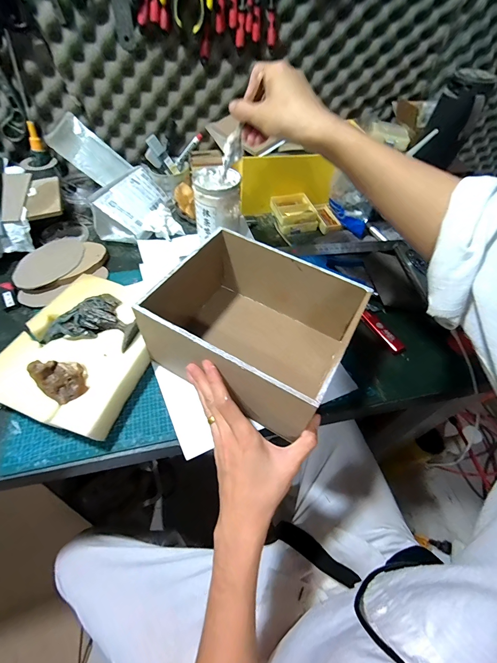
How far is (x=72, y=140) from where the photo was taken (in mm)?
554

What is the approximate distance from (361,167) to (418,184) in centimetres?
5.6

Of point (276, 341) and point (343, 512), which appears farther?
point (343, 512)

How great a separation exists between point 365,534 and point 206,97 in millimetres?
821

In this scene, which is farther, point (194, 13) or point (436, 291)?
point (194, 13)

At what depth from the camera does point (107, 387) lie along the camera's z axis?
355 mm

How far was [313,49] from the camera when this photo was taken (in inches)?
22.67

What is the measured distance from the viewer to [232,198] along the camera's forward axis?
0.472 m

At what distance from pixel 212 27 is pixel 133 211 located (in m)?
0.329

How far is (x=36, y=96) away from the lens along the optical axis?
0.543 meters

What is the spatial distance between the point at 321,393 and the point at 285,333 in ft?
0.569

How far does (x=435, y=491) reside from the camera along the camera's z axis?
1.055 metres

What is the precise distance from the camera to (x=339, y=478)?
20.91 inches

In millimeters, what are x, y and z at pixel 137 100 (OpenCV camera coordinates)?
(-210, -434, 579)

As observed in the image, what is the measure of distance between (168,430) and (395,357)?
0.333 m

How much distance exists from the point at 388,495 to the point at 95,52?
2.963ft

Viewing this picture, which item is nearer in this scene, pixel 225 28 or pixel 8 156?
pixel 225 28

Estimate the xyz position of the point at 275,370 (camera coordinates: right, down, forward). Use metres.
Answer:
(0.037, 0.053, 0.419)

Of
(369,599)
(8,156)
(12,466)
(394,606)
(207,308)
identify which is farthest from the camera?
(8,156)

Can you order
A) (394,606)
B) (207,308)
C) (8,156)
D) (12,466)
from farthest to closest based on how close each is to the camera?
(8,156)
(207,308)
(12,466)
(394,606)

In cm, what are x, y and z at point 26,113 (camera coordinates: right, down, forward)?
(-39.5, -38.8, 54.6)

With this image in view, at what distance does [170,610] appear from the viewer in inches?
16.89

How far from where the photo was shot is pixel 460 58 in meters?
0.646
